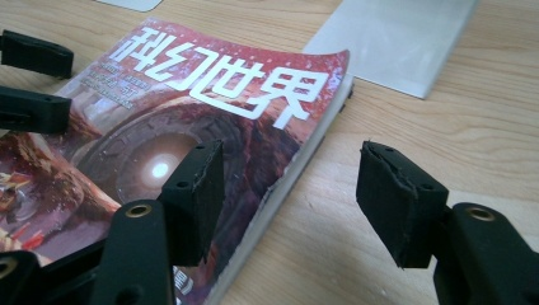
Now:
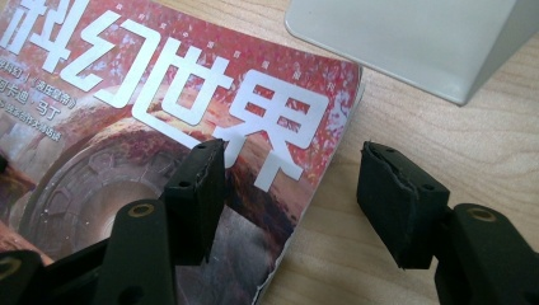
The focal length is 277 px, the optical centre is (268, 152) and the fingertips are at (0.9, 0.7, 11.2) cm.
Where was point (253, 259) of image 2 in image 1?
[266, 173]
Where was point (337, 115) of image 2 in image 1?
[334, 80]
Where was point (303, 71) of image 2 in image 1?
[312, 63]
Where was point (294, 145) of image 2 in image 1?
[304, 101]
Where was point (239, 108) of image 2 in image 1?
[267, 86]
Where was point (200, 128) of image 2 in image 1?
[238, 100]
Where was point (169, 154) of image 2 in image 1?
[212, 116]
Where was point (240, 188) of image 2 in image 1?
[262, 129]
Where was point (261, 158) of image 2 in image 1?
[279, 110]
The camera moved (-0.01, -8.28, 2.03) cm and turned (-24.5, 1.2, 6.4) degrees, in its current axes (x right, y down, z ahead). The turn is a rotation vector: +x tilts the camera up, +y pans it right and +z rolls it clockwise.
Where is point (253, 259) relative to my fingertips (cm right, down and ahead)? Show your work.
Same point in image 1: (266, 173)
Lens distortion: small
Corrected for the turn = (266, 173) rotated by (24.5, -1.2, -6.4) degrees = (255, 51)
Parallax in y = 51 - 259 = -208 px
Pixels from centre = 51 - 152 = -101 px
Depth = (focal length · move down - pixels from centre · move ahead) / parallax = (277 · (-8.28) - (-101) · 2.03) / (-208) = (-2293.56 - (-205.03)) / (-208) = -2088.53 / (-208) = 10.0 cm
Right of the camera = (x - centre x) · depth / focal length = (253 - 268) · 10.0 / 277 = -0.5 cm
Down from the camera = (y - centre y) · depth / focal length = (259 - 152) · 10.0 / 277 = 3.9 cm
Offset = (right, down, depth) - fingertips = (-0.5, 3.9, 10.0) - (0.9, 0.7, 11.2) = (-1.4, 3.2, -1.2) cm
Would the fingertips close on that exact spot? no
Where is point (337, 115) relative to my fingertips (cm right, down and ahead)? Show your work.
Same point in image 1: (334, 80)
Lens distortion: small
Corrected for the turn = (334, 80) rotated by (24.5, -1.2, -6.4) degrees = (325, -81)
Parallax in y = -81 - 115 = -196 px
Pixels from centre = -81 - 152 = -233 px
Depth = (focal length · move down - pixels from centre · move ahead) / parallax = (277 · (-8.28) - (-233) · 2.03) / (-196) = (-2293.56 - (-472.99)) / (-196) = -1820.57 / (-196) = 9.3 cm
Right of the camera = (x - centre x) · depth / focal length = (337 - 268) · 9.3 / 277 = 2.3 cm
Down from the camera = (y - centre y) · depth / focal length = (115 - 152) · 9.3 / 277 = -1.2 cm
Offset = (right, down, depth) - fingertips = (2.3, -1.2, 9.3) - (0.9, 0.7, 11.2) = (1.4, -1.9, -1.9) cm
Would the fingertips close on that exact spot? no
